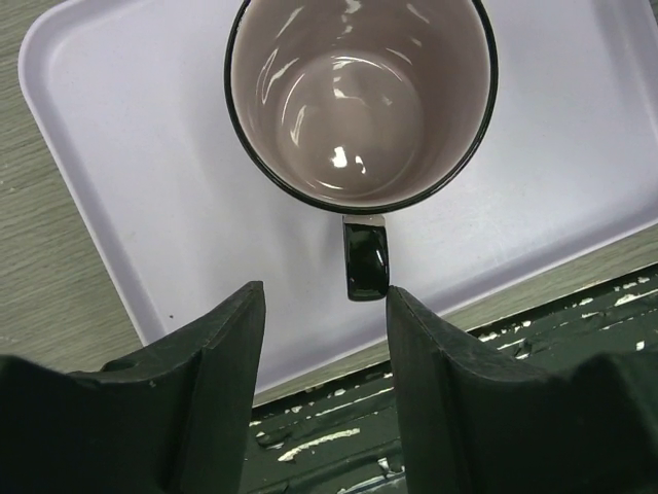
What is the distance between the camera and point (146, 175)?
0.215 metres

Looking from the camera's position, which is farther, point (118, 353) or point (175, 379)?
point (118, 353)

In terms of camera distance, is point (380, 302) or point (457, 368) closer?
point (457, 368)

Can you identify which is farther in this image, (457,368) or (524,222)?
(524,222)

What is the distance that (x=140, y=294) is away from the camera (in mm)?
220

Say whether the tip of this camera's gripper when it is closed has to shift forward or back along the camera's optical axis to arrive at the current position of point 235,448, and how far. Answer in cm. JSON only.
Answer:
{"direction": "back", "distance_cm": 4.7}

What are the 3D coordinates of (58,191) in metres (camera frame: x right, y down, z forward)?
(-0.148, -0.031, 0.218)

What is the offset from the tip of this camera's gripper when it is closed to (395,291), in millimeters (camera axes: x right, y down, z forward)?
(24, -3, -15)

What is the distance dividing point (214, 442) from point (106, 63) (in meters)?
0.209

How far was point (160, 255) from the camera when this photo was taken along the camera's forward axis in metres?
0.219

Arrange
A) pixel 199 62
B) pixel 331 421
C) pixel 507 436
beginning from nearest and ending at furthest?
pixel 507 436 < pixel 199 62 < pixel 331 421

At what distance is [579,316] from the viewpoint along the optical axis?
0.226m

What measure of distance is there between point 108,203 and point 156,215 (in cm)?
2.7

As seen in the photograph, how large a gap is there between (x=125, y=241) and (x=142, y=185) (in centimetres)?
3.2

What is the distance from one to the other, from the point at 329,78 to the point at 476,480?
7.35 inches

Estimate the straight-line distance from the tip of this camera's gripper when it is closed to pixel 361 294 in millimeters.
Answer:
14

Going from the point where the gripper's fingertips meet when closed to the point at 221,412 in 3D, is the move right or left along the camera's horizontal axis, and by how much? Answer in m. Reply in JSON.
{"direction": "left", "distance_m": 0.022}

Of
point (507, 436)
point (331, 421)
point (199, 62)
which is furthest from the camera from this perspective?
point (331, 421)

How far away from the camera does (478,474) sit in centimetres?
6.4

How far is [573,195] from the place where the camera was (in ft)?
0.717

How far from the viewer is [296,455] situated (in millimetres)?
232

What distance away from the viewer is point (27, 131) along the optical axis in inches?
8.45

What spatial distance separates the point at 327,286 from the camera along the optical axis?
0.221 meters

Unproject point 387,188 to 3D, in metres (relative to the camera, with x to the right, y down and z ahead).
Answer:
(0.029, -0.030, 0.203)

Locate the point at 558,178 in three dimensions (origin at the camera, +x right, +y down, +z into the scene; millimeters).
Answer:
(125, -38, 218)

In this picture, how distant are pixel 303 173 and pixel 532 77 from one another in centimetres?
13.3

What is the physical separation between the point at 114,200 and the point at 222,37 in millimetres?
104
